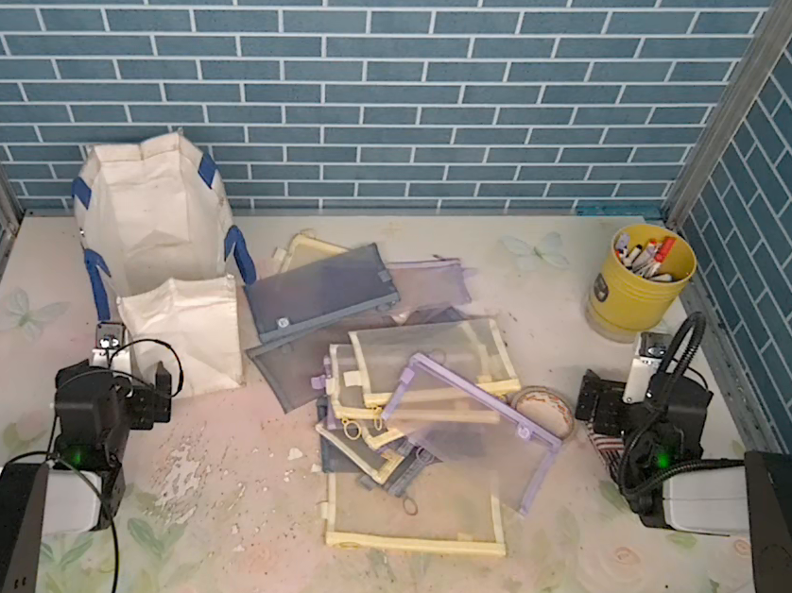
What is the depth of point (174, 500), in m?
0.904
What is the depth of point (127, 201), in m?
1.053
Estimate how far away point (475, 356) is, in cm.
98.0
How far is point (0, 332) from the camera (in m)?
1.083
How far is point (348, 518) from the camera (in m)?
0.891
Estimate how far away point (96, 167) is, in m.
0.994
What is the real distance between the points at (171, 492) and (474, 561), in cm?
39.5
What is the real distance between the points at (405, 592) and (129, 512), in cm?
36.1
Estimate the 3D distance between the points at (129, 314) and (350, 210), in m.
0.547
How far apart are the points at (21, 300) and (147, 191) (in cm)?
28.1
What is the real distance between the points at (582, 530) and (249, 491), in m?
0.428
